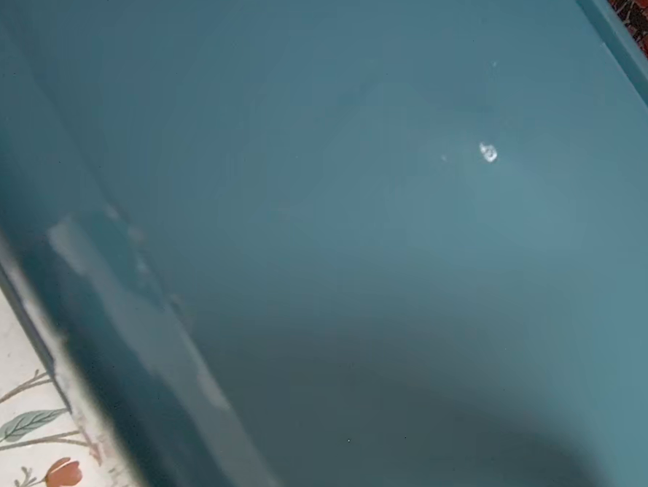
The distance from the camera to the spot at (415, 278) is 9.8 centimeters.
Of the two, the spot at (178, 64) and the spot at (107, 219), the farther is the spot at (178, 64).
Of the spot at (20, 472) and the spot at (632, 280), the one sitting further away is the spot at (20, 472).
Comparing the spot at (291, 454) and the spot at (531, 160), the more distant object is the spot at (531, 160).
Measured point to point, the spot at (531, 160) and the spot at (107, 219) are 10.2 centimeters apart.
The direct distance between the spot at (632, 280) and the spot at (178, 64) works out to 11.9 centimeters.
